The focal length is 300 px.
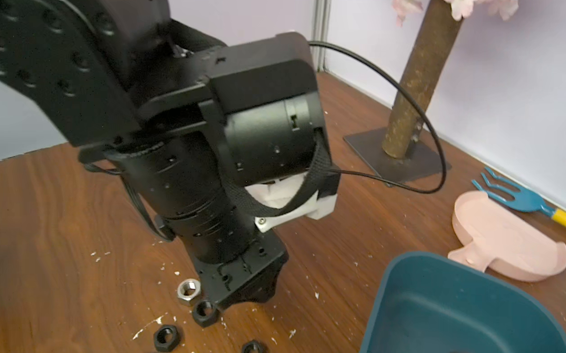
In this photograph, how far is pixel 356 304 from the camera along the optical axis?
1.123 feet

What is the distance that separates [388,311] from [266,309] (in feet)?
0.457

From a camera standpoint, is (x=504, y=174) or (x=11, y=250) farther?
(x=504, y=174)

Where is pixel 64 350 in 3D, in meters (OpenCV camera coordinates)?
(-0.216, 0.162, 0.297)

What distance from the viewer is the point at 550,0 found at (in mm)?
435

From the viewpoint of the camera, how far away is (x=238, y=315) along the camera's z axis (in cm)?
32.7

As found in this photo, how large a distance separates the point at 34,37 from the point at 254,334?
28.7 cm

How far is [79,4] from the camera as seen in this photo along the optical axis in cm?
12.6

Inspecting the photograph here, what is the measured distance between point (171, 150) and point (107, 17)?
63mm

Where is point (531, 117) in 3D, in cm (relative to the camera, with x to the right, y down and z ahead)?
(41.5, -9.1, 49.4)

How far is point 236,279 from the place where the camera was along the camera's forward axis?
22.8 centimetres

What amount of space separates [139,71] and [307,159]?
95 millimetres

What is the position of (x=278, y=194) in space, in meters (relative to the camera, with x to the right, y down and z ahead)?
(-0.002, 0.012, 0.202)

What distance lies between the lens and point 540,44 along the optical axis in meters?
0.457

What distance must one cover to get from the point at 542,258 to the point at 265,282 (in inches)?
15.96

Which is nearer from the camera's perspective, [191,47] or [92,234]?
[191,47]

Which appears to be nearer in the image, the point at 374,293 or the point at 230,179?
the point at 230,179

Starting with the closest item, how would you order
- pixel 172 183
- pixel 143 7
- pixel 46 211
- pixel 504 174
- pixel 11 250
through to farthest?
pixel 143 7 < pixel 172 183 < pixel 11 250 < pixel 46 211 < pixel 504 174

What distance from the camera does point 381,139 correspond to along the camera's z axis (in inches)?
24.07

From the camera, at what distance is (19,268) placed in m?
0.367

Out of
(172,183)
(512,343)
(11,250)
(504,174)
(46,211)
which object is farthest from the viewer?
(504,174)

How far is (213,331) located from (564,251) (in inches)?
19.04

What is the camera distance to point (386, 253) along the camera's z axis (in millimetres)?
401
